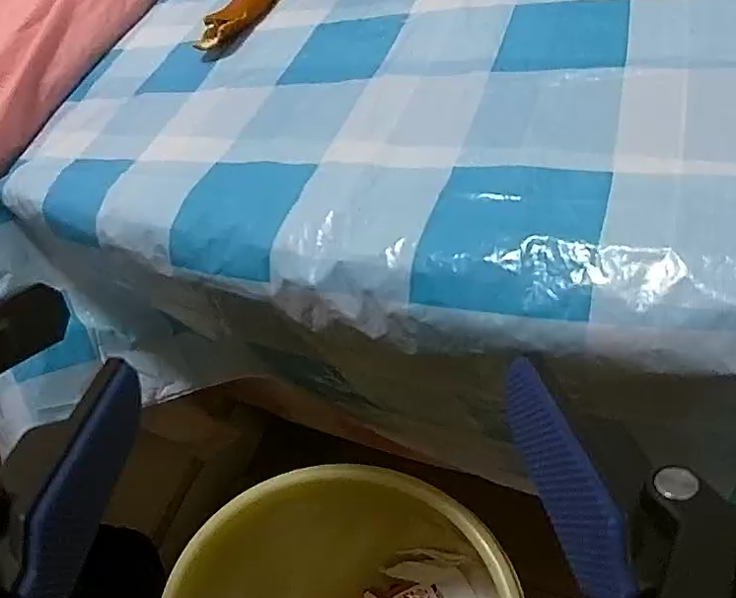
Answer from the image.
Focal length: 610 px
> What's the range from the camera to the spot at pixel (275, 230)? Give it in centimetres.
About 22 centimetres
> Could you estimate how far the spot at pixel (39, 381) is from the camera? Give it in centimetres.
About 33 centimetres
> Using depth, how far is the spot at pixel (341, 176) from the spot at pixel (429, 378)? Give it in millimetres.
About 81 millimetres
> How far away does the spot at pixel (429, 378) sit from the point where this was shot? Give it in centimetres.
About 22 centimetres
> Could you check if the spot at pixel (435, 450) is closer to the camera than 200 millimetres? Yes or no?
No
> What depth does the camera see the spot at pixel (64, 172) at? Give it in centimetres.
About 31 centimetres
